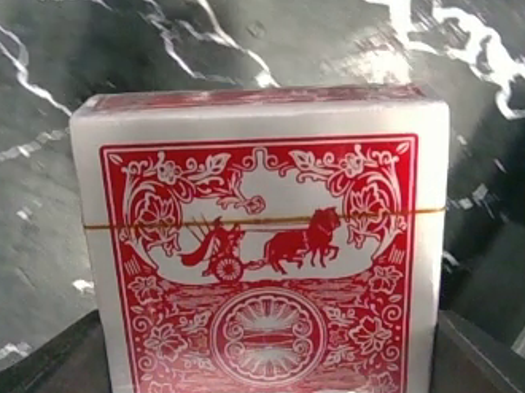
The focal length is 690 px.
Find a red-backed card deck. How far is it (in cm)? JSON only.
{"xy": [264, 191], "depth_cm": 11.9}
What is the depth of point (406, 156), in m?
0.118
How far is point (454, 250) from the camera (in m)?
0.280
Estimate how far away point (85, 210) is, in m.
0.120
